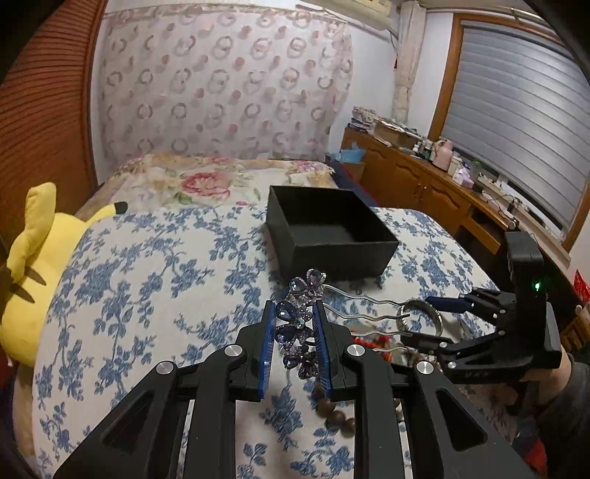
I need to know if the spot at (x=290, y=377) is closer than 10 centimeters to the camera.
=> No.
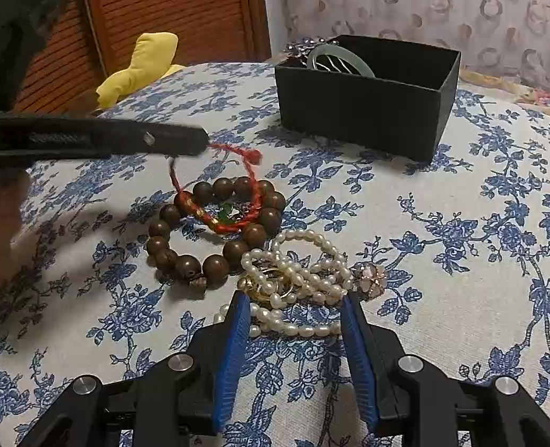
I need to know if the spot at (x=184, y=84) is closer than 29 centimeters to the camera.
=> No.
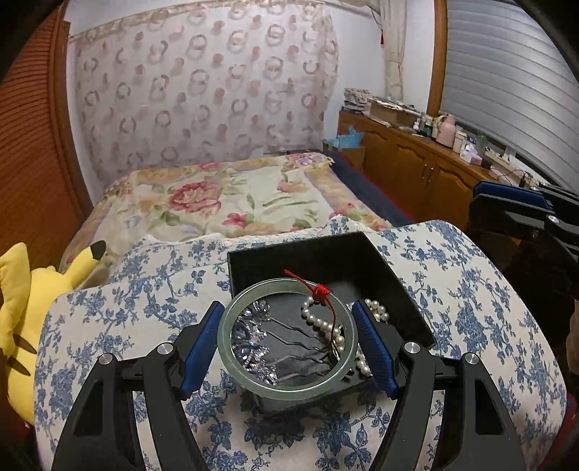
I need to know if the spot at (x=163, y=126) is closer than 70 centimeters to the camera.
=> No.
